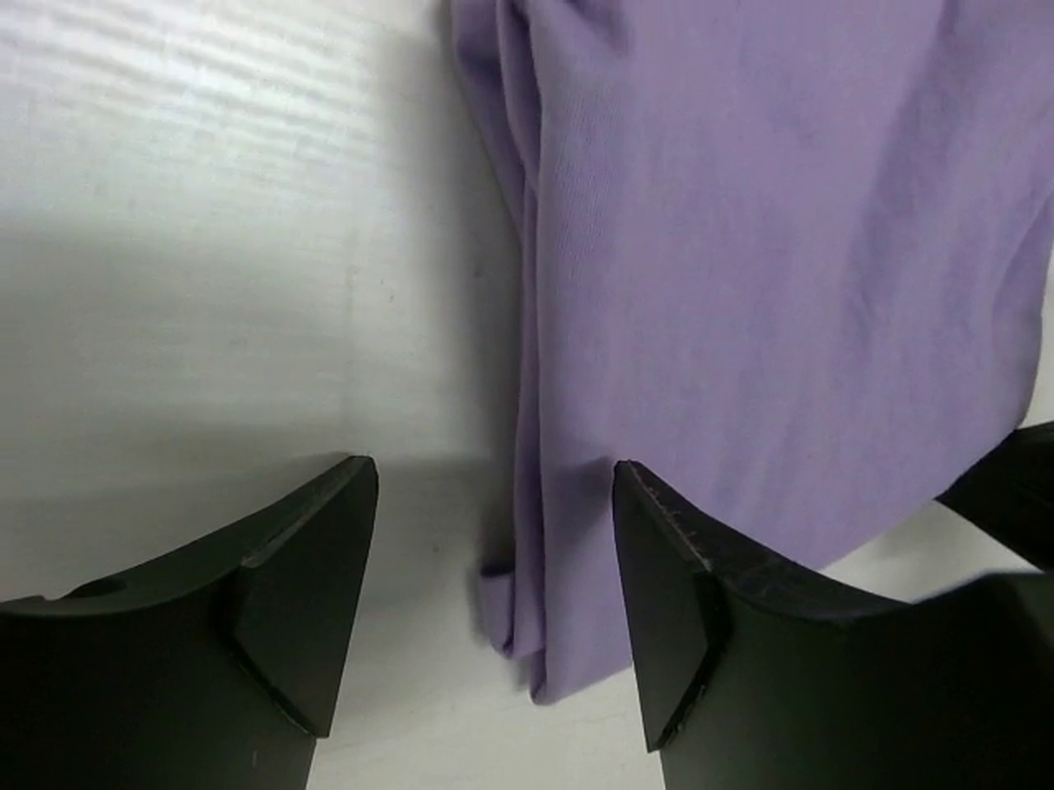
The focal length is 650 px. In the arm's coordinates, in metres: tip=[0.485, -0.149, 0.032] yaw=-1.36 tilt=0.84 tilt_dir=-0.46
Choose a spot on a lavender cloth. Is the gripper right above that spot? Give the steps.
Lavender cloth: at (781, 204)
Where the gripper would land: (453, 452)
Offset right in the picture ≈ 0.099 m
Offset up in the picture ≈ 0.061 m
Picture right, in the arm's axes = (cos(yaw), sin(yaw)) = (cos(-1.36), sin(-1.36)) = (0.209, -0.978)
Picture up, in the arm's axes = (-sin(yaw), cos(yaw)) = (0.978, 0.209)
Move = offset right × picture right + offset up × picture up = 0.099 × (0.209, -0.978) + 0.061 × (0.978, 0.209) = (0.080, -0.084) m
New position = tip + move = (0.485, -0.149) + (0.080, -0.084) = (0.565, -0.233) m
Length of the move = √(0.080² + (-0.084)²) = 0.116 m
Lined up (within 0.02 m)? 0.116 ≥ 0.02, so no
